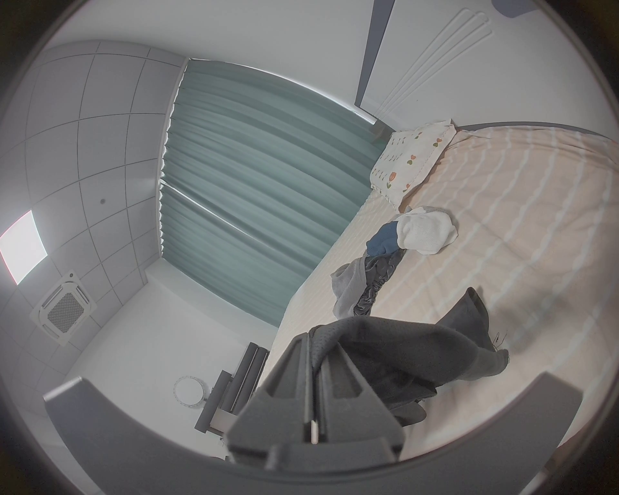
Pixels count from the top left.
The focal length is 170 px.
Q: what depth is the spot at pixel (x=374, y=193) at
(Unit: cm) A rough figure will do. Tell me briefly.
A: Along the camera's viewing axis, the spot at pixel (x=374, y=193) is 112 centimetres out.
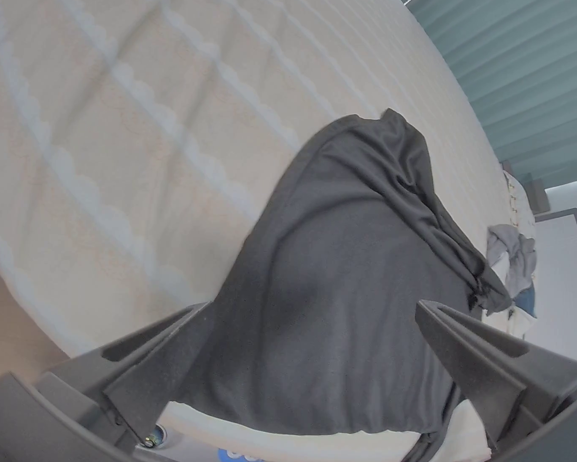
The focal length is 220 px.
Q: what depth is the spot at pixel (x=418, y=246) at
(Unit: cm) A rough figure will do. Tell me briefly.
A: Along the camera's viewing axis, the spot at pixel (x=418, y=246) is 27 centimetres out.
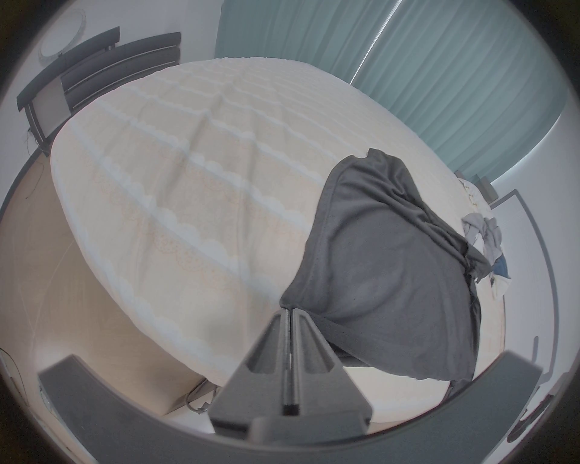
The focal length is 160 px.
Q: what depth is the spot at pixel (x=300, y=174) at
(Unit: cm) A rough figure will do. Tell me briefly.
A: Along the camera's viewing axis, the spot at pixel (x=300, y=174) is 20 centimetres out.
